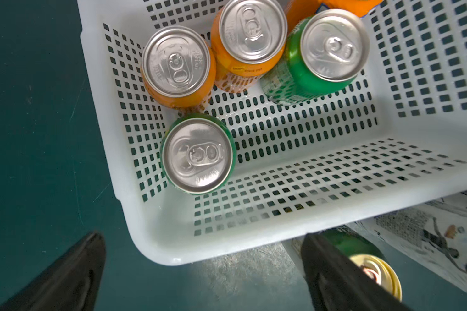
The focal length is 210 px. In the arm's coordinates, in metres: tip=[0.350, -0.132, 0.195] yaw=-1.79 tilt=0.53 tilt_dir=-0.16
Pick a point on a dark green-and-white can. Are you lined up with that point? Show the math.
Dark green-and-white can: at (197, 145)
Where the gripper would land: (208, 174)
Offset right in the picture ≈ -0.007 m
Offset up in the picture ≈ 0.039 m
Picture right, in the arm's axes = (cos(yaw), sin(yaw)) = (cos(-1.79), sin(-1.79)) = (-0.217, -0.976)
Picture up, in the arm's axes = (-sin(yaw), cos(yaw)) = (0.976, -0.217)
Move = offset right * picture right + offset up * picture up = -0.007 * (-0.217, -0.976) + 0.039 * (0.976, -0.217) = (0.040, -0.002) m
Goal = tip + move = (0.350, -0.132) + (0.040, -0.002) = (0.390, -0.134) m
Distance to move = sqrt(0.040^2 + (-0.002)^2) = 0.040 m
Lined up (within 0.02 m)? 0.040 >= 0.02, so no
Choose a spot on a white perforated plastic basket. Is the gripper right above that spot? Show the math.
White perforated plastic basket: at (390, 144)
Where the gripper would land: (208, 174)
Offset right in the picture ≈ 0.210 m
Offset up in the picture ≈ 0.038 m
Picture right, in the arm's axes = (cos(yaw), sin(yaw)) = (cos(-1.79), sin(-1.79)) = (-0.217, -0.976)
Picture up, in the arm's axes = (-sin(yaw), cos(yaw)) = (0.976, -0.217)
Move = offset right * picture right + offset up * picture up = 0.210 * (-0.217, -0.976) + 0.038 * (0.976, -0.217) = (-0.008, -0.213) m
Goal = tip + move = (0.350, -0.132) + (-0.008, -0.213) = (0.342, -0.345) m
Distance to move = sqrt((-0.008)^2 + (-0.213)^2) = 0.213 m
Lined up (within 0.02 m)? 0.213 >= 0.02, so no
